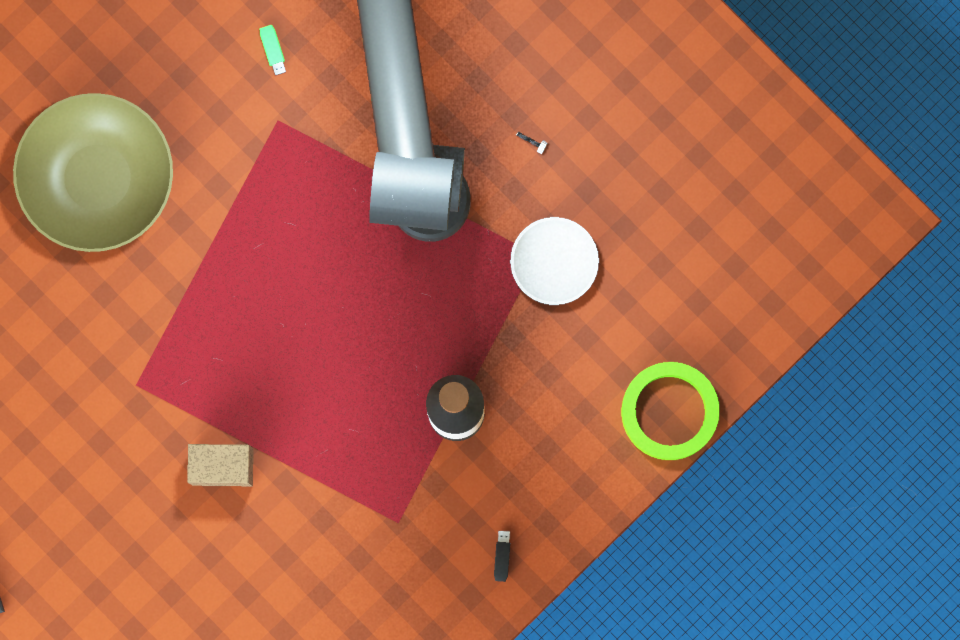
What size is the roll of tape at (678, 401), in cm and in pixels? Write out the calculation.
Actual span ≈ 10.5 cm
Opposite edges: (635, 445), (704, 376)
Span in the image = √((704 - 635)² + (445 - 376)²) = 98 px
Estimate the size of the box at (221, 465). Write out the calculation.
Actual span ≈ 6.8 cm
Opposite edges: (188, 465), (252, 465)
Span in the image = 252 - 188 = 64 px
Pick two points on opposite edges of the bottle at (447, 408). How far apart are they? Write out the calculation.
Actual span ≈ 5.9 cm
Opposite edges: (426, 408), (483, 408)
Span in the image = 483 - 426 = 57 px
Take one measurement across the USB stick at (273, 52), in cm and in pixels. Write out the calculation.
Actual span ≈ 5.2 cm
Opposite edges: (266, 27), (280, 73)
Span in the image = √((280 - 266)² + (73 - 27)²) = 48 px
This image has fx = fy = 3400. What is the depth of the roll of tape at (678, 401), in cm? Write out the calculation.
Distance from the camera = focal length · actual span / span in the image = 3400 · 10.5 / 98 = 364.3 cm
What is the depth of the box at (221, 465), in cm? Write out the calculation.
Distance from the camera = focal length · actual span / span in the image = 3400 · 6.8 / 64 = 361.2 cm
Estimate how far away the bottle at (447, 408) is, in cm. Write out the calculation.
Distance from the camera = focal length · actual span / span in the image = 3400 · 5.9 / 57 = 351.9 cm
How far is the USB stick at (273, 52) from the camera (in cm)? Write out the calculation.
Distance from the camera = focal length · actual span / span in the image = 3400 · 5.2 / 48 = 368.3 cm
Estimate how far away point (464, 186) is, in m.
3.646
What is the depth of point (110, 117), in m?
3.674
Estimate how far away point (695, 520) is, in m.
4.378
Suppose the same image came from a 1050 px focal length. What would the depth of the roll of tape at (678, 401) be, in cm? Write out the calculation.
Distance from the camera = focal length · actual span / span in the image = 1050 · 10.5 / 98 = 112.5 cm
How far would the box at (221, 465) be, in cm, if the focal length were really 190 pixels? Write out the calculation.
Distance from the camera = focal length · actual span / span in the image = 190 · 6.8 / 64 = 20.2 cm
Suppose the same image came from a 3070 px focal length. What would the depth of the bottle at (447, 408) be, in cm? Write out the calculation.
Distance from the camera = focal length · actual span / span in the image = 3070 · 5.9 / 57 = 317.8 cm
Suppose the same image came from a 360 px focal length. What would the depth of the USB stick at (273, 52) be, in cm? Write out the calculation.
Distance from the camera = focal length · actual span / span in the image = 360 · 5.2 / 48 = 39.0 cm
